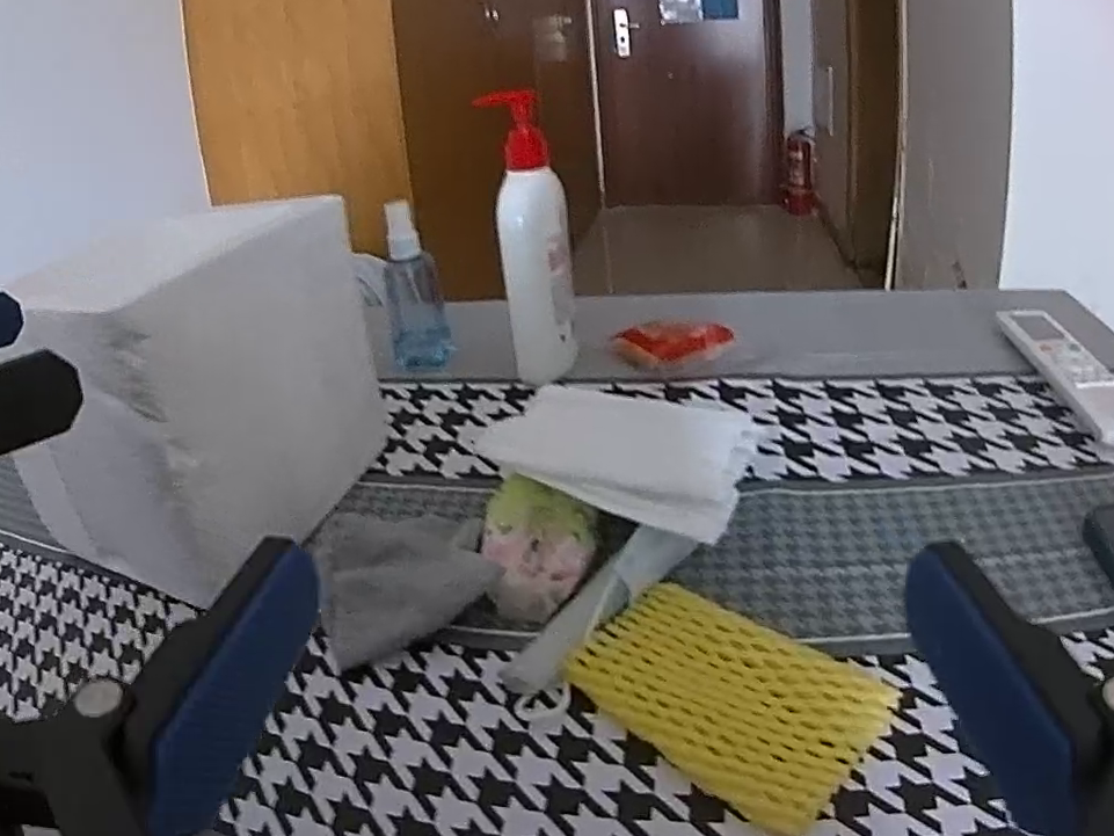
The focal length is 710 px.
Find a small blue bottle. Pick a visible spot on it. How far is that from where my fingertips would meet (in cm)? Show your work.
Where the fingertips would meet: at (615, 535), depth ≈ 12.9 cm
Small blue bottle: at (412, 286), depth ≈ 51.3 cm
Ahead = object depth - fingertip depth = 51.3 - 12.9 = 38.4 cm
Right of the fingertips ≈ -14.8 cm
Down from the fingertips ≈ -7.6 cm
Total distance = √(ahead² + right² + down²) = √(38.4² + (-14.8)² + (-7.6)²) = 41.8 cm
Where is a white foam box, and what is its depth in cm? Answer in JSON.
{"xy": [232, 418], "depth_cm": 29.2}
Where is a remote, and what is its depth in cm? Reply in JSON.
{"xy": [1082, 380], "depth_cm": 39.4}
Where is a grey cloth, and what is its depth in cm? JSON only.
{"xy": [399, 579], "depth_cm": 28.6}
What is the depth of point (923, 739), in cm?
21.3
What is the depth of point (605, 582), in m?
0.281
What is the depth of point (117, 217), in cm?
127.6
